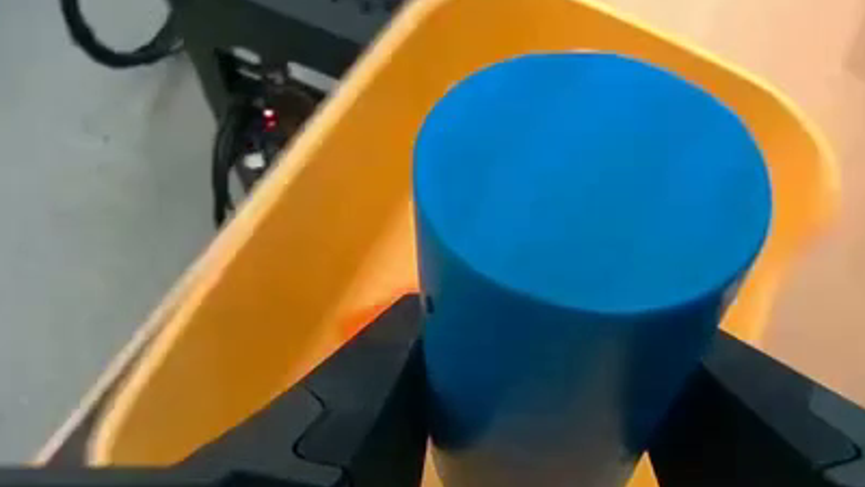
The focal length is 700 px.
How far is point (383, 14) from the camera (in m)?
0.56
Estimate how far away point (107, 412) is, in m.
0.11
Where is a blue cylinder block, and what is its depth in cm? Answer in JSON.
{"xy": [591, 273], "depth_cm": 5.4}
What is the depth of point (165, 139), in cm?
109.8
